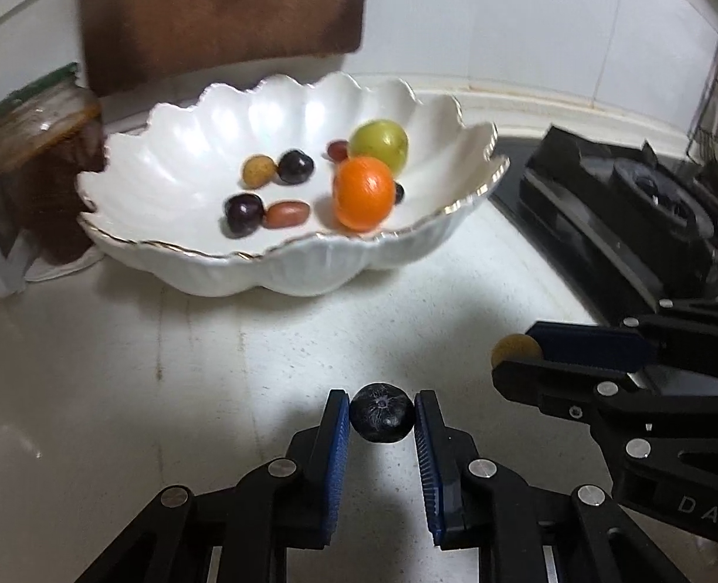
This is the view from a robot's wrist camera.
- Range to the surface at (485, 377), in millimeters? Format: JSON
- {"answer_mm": 170}
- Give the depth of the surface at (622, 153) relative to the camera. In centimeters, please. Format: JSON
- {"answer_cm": 29.9}
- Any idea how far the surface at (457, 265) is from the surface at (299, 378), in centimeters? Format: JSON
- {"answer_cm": 12.3}
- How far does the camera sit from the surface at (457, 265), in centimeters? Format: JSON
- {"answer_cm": 22.6}
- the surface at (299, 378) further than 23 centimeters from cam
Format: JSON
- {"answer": false}
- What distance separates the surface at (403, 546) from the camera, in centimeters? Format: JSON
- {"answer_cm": 11.5}
